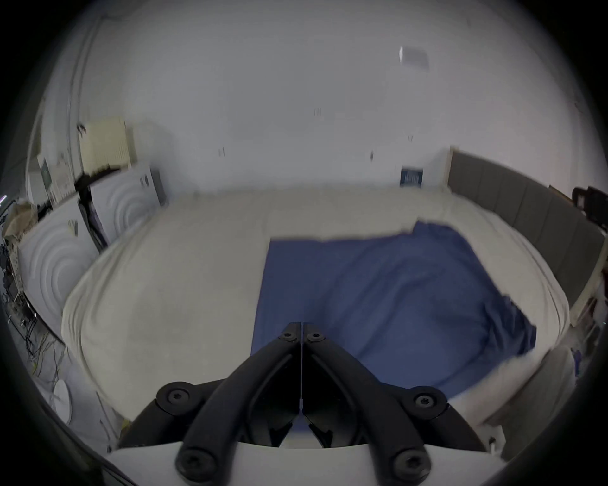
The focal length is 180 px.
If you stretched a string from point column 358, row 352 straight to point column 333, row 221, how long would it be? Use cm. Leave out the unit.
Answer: 43.5
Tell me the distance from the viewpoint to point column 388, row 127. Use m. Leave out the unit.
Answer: 0.899
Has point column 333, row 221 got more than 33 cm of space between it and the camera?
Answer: Yes
